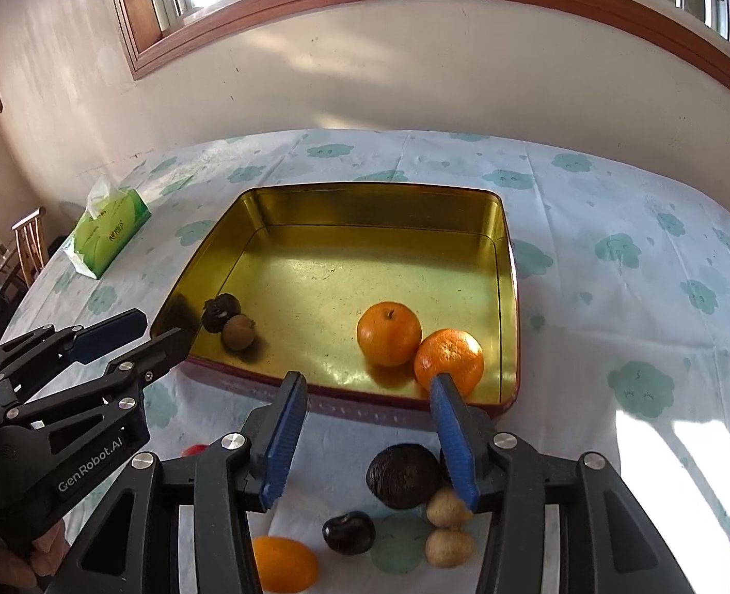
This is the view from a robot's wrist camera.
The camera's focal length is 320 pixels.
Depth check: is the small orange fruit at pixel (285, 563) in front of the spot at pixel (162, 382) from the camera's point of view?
yes
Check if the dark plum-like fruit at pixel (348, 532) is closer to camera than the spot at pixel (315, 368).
yes
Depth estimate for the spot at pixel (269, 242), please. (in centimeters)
30.3
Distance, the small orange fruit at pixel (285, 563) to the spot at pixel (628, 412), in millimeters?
230
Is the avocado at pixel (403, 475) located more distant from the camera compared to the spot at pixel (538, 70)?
no
